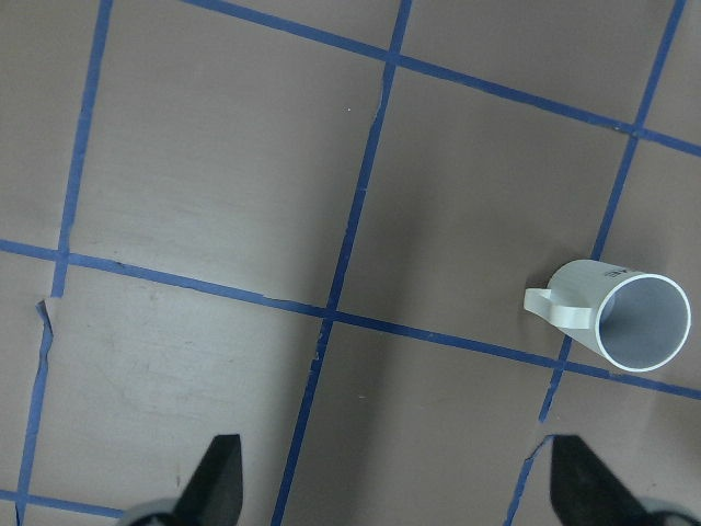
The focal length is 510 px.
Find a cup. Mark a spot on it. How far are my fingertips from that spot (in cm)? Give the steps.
Where the fingertips would meet: pixel (392, 446), depth ≈ 16.0 cm
Cup: pixel (629, 315), depth ≈ 48.3 cm
Ahead = object depth − fingertip depth = 48.3 − 16.0 = 32.3 cm
Right of the fingertips ≈ 25.0 cm
Down from the fingertips ≈ -0.8 cm
Total distance = √(ahead² + right² + down²) = √(32.3² + 25.0² + (-0.8)²) = 40.9 cm
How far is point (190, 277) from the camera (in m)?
0.457
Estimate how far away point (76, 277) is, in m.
0.446
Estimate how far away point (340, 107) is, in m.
0.447
